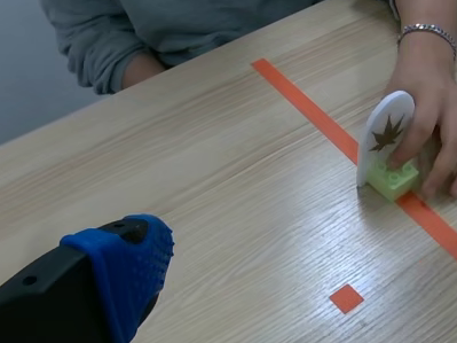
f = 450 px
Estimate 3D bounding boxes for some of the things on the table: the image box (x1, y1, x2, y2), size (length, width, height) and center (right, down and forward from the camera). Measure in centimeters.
1. green and white object: [356, 91, 416, 201]; [5.1, 3.8, 8.9]; [13.7, -1.3, 36.4] cm

